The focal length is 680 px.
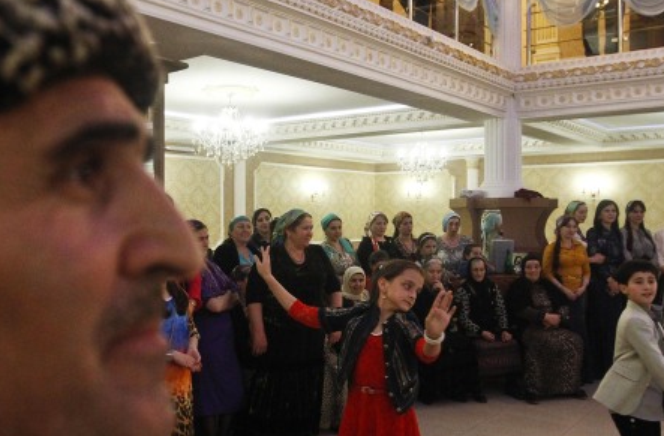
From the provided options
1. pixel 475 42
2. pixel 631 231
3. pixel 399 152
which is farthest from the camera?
pixel 399 152

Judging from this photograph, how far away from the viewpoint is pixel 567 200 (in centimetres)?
1319

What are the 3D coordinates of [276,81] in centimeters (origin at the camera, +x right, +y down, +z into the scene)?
(-65, -156, 784)

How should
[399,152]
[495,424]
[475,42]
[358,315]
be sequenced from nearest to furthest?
[358,315] < [495,424] < [475,42] < [399,152]

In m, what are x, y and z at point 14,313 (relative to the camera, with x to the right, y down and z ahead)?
(-0.19, 0.06, 0.40)

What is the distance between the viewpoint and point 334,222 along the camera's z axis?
214 inches

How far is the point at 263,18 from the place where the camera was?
4899 mm

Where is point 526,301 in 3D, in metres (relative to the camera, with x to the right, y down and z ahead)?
(1.65, 0.72, 5.92)

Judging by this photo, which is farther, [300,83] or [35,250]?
[300,83]

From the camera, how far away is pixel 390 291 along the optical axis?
273cm

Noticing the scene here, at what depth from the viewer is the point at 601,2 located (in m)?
8.02

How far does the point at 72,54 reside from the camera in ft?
1.40

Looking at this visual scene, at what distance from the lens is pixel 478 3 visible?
799cm

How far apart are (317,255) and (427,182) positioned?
1080 centimetres

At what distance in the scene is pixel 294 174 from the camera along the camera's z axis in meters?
13.7

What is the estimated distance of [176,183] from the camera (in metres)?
11.7

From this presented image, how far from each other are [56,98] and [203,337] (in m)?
3.47

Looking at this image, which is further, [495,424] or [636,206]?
[636,206]

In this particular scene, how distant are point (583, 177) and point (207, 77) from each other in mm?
8233

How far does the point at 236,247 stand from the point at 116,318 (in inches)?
170

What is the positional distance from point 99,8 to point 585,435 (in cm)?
497

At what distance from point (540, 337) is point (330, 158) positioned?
9.07 m
